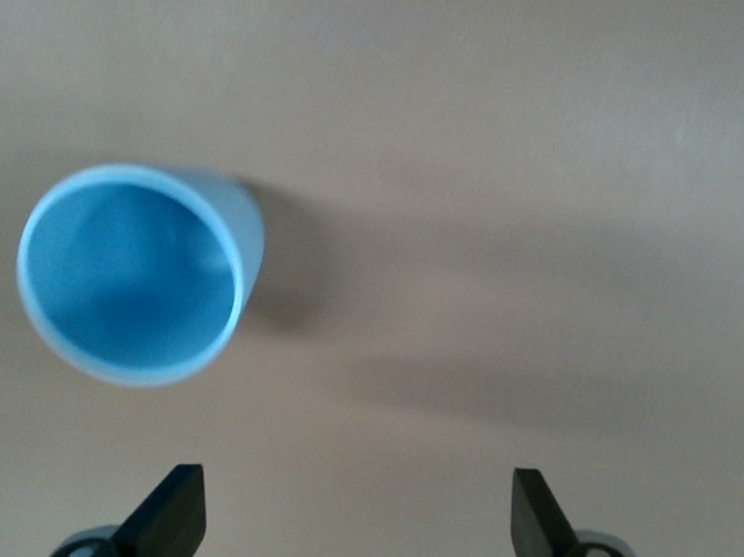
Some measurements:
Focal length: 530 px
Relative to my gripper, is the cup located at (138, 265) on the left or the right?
Left.
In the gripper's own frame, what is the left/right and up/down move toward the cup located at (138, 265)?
0.117 metres left; 0.059 metres up.
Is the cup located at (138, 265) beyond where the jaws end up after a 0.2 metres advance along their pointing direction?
No.
